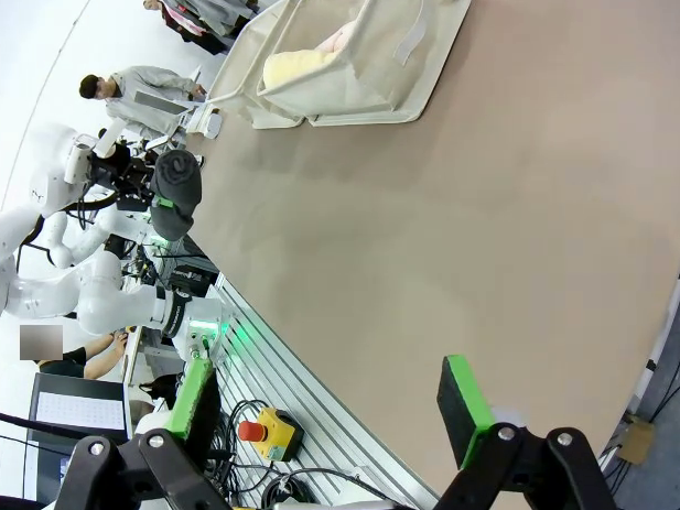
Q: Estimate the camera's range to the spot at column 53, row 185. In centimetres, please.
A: 59.8 cm or so.
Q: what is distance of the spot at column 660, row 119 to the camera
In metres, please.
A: Somewhere near 0.222 m.
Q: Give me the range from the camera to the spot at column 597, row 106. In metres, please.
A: It's roughly 0.270 m from the lens.
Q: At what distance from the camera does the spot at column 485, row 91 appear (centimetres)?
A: 37.5 cm from the camera.
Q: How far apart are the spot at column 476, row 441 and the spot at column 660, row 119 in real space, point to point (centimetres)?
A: They're about 28.9 cm apart.
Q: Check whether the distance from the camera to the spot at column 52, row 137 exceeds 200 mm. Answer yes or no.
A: yes
